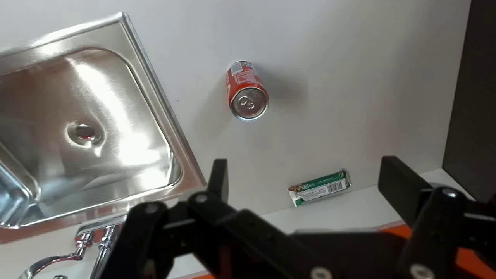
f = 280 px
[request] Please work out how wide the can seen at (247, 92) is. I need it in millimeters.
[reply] 50 mm
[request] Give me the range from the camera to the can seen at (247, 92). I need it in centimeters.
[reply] 38.3 cm
